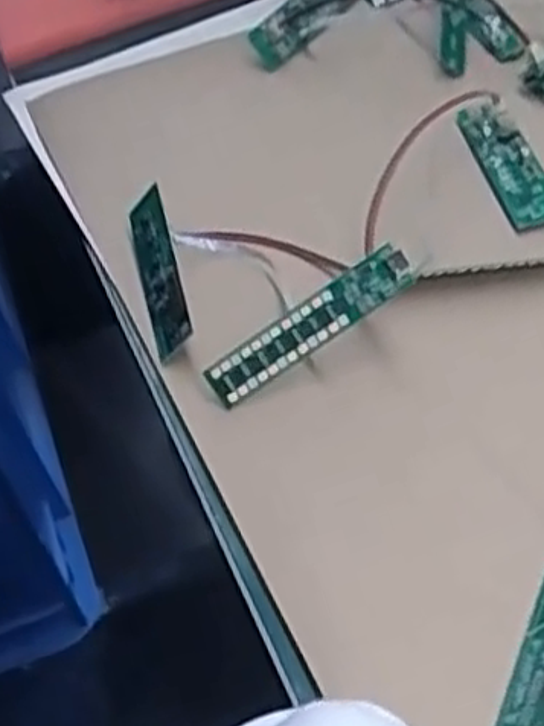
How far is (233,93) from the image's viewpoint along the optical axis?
1.721ft

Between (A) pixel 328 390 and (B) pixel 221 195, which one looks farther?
(B) pixel 221 195

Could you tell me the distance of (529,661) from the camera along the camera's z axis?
180 millimetres

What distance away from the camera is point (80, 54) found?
540 mm

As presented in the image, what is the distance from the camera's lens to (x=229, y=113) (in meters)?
0.537

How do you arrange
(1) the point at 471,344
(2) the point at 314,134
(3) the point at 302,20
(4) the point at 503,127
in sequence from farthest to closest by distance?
(2) the point at 314,134 > (3) the point at 302,20 > (4) the point at 503,127 > (1) the point at 471,344

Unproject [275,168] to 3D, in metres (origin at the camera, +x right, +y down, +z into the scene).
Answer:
(0.002, -0.112, 0.588)

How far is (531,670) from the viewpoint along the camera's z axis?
18.0cm

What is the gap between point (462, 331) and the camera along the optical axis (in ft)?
1.212

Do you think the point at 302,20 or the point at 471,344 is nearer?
the point at 471,344

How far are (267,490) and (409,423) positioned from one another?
2.35 inches

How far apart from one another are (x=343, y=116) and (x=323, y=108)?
12 millimetres

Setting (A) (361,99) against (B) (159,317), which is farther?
(A) (361,99)

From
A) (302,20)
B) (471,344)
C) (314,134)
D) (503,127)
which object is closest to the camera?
(471,344)

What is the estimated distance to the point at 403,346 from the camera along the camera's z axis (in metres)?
0.361

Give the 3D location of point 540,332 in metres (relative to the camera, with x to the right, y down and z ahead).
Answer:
(0.099, -0.011, 0.369)

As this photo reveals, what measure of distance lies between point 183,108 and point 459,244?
17.3 cm

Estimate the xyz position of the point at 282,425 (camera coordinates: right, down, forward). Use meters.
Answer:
(0.004, 0.023, 0.370)

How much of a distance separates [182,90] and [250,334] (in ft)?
0.701

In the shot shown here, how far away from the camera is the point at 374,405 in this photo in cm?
36.2

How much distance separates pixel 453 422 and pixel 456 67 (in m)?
0.216

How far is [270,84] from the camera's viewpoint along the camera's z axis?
52.6cm

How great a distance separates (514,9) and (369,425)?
0.262 meters
